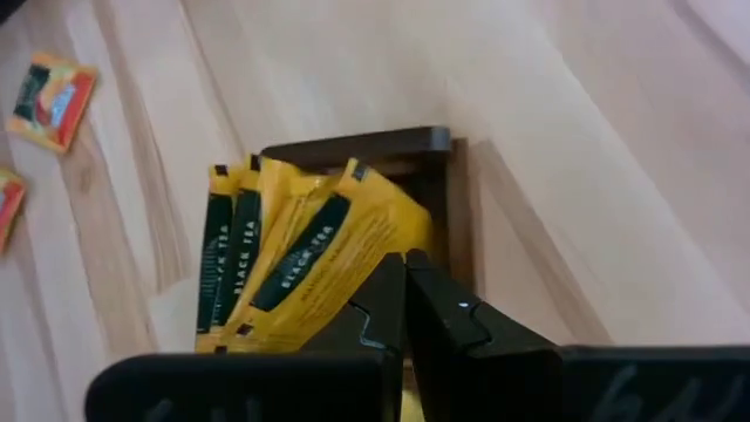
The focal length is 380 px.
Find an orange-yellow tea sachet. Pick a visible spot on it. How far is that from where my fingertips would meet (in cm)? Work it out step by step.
Where the fingertips would meet: at (410, 272), depth ≈ 10.9 cm
Orange-yellow tea sachet: at (59, 81), depth ≈ 28.0 cm
Ahead = object depth − fingertip depth = 28.0 − 10.9 = 17.1 cm
Right of the fingertips ≈ -24.4 cm
Down from the fingertips ≈ -11.2 cm
Distance = √(ahead² + right² + down²) = √(17.1² + (-24.4)² + (-11.2)²) = 31.8 cm
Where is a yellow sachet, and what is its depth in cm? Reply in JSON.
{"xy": [368, 223], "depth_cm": 11.8}
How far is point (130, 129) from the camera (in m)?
0.255
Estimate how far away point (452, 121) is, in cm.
18.2
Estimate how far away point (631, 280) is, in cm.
15.0
